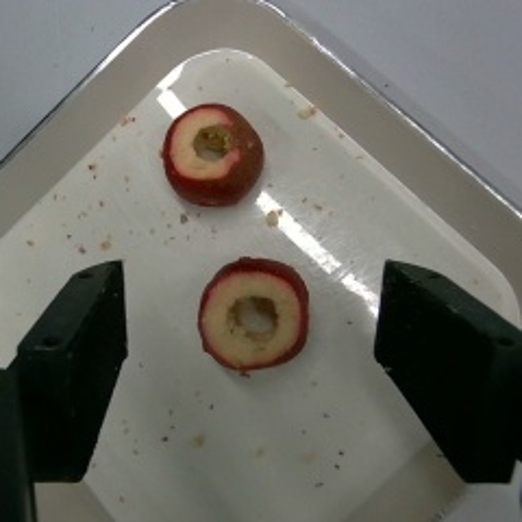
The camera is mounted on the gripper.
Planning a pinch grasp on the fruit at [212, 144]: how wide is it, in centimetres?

2.9

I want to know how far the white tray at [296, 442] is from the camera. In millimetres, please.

133

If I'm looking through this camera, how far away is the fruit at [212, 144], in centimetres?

13.4

